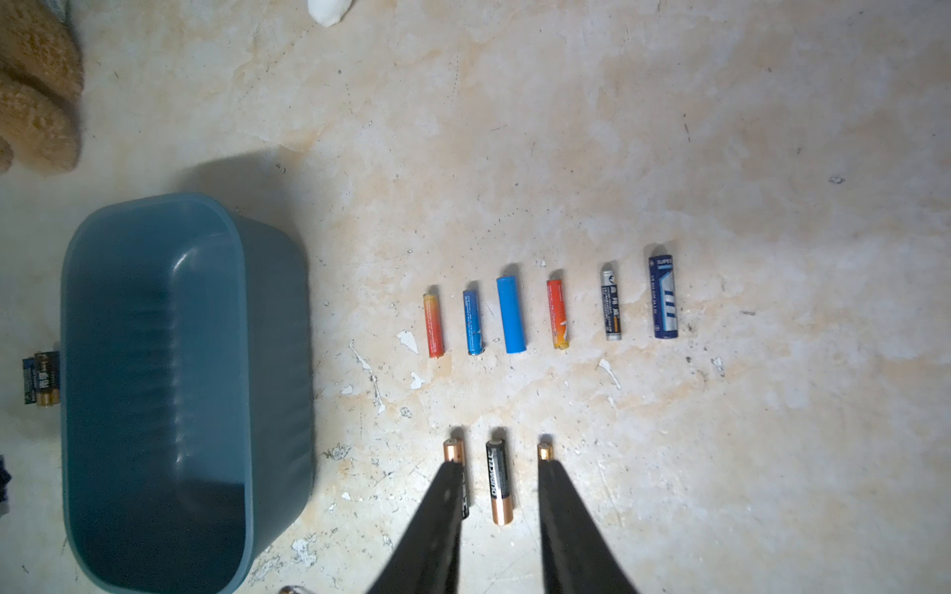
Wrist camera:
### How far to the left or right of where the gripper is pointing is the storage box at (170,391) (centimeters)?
left 27.1 centimeters

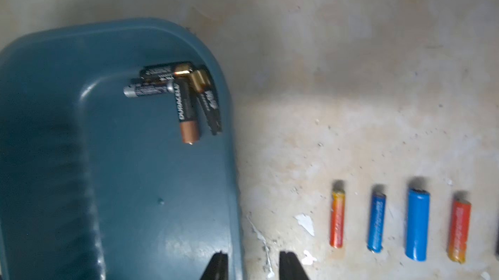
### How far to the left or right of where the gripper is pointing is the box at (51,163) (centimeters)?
left 15.4 centimeters

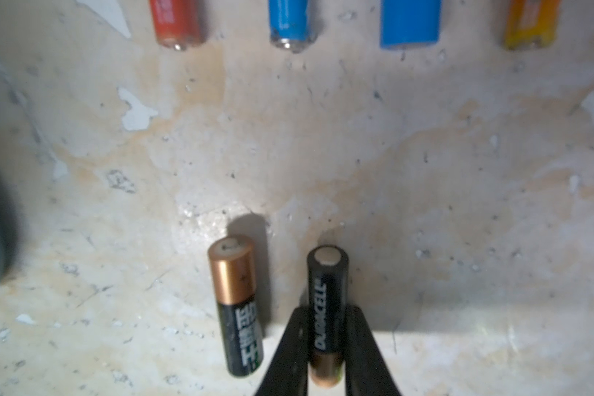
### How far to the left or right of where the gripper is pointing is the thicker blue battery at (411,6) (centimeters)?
right 2.0 centimeters

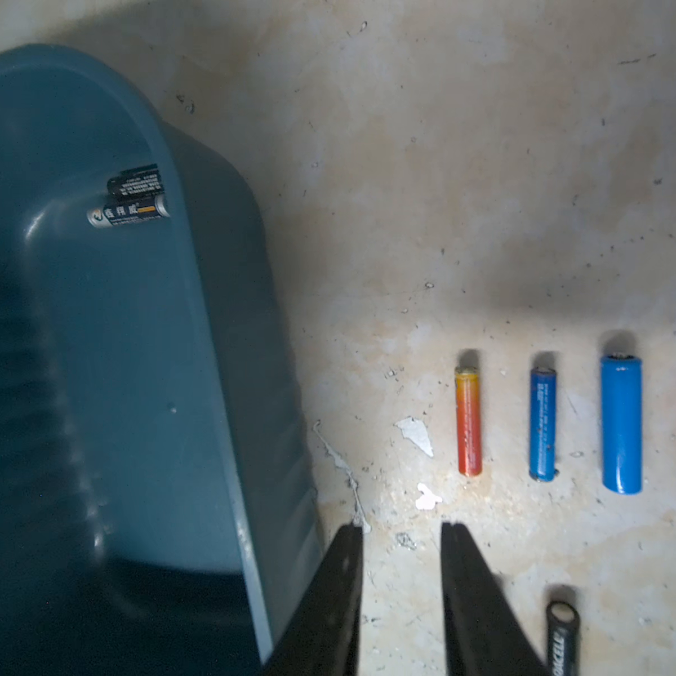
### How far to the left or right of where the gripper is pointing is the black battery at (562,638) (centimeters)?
right 7.3 centimeters

